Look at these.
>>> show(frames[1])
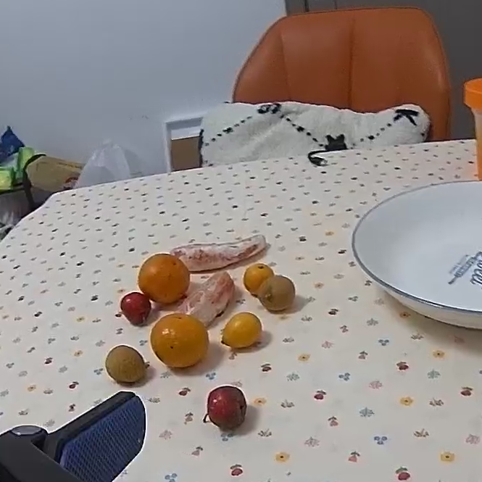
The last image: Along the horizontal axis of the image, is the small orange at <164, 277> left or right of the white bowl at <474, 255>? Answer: Left.
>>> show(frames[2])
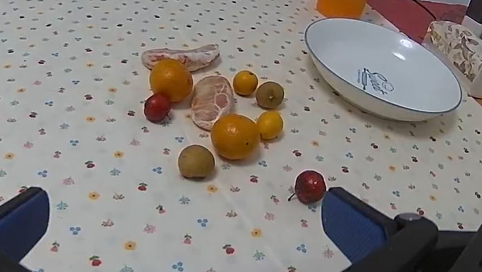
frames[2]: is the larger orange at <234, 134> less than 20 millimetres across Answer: No.
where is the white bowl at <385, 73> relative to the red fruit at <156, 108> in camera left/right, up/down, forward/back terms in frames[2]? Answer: Right 276 millimetres, up 38 millimetres and forward 129 millimetres.
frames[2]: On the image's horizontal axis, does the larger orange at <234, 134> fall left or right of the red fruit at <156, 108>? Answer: Right.
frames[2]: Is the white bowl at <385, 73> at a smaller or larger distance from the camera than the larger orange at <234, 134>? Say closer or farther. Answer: Farther.
